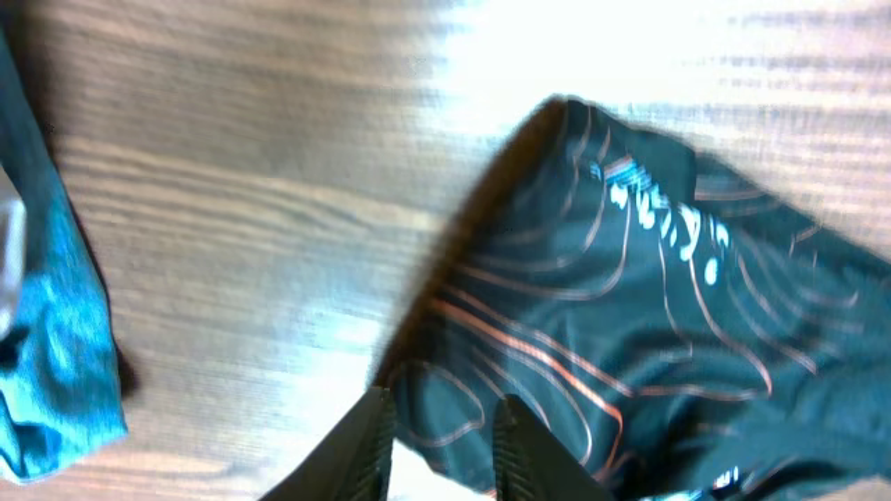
For alignment with the black garment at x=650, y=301, is a left correction of the hand required?
No
Robot self-check: advance 5.7 in in gripper direction; still short of the black garment?
No
